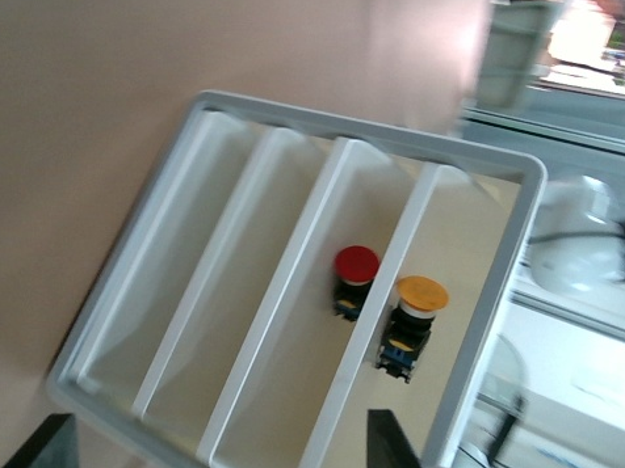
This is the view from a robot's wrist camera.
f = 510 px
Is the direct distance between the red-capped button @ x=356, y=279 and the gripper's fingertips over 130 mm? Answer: Yes.
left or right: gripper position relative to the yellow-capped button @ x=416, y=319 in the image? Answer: Left.
